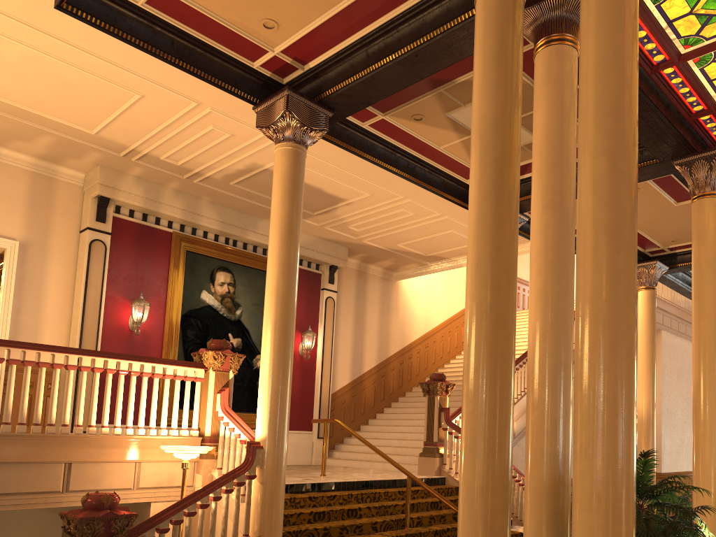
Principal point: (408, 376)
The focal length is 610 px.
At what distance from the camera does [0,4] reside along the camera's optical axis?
19.8 feet

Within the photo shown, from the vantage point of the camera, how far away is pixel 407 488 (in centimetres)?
821

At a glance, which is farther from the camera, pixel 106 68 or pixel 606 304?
pixel 106 68

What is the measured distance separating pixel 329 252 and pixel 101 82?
20.2 ft

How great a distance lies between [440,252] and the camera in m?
13.5

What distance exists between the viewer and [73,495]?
6.25 metres

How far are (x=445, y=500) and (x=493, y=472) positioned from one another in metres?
3.96

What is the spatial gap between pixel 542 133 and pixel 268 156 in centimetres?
554

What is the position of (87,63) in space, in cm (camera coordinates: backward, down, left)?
(-695, -359, 369)

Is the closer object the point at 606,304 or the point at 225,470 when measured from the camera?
the point at 606,304

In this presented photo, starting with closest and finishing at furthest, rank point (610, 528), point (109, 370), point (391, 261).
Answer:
point (610, 528)
point (109, 370)
point (391, 261)

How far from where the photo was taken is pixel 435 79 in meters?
6.87

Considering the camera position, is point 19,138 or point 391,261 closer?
point 19,138

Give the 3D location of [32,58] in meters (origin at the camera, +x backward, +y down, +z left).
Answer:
(-6.89, -3.61, 4.28)

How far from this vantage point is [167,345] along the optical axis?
10.7 metres

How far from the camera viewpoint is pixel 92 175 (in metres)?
9.77

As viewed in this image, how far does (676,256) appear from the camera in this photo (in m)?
12.8

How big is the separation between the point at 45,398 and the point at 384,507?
5.66 meters

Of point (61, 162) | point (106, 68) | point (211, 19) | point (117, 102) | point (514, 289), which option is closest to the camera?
point (514, 289)

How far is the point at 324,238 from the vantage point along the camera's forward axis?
42.2 feet

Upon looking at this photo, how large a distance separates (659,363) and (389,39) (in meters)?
15.2

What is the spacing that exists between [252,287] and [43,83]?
518cm

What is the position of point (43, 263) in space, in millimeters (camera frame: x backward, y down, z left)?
(-9535, -1770, 5717)
